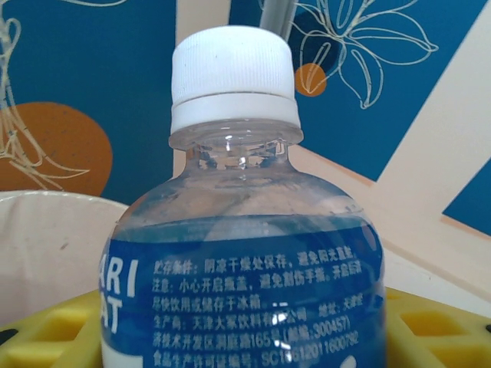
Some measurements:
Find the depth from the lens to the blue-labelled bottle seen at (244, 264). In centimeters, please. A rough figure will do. 5 cm.
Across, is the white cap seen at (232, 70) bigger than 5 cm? No.
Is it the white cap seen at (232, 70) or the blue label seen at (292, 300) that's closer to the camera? The blue label.
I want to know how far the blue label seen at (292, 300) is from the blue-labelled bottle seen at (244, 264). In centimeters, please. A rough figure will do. 1 cm.
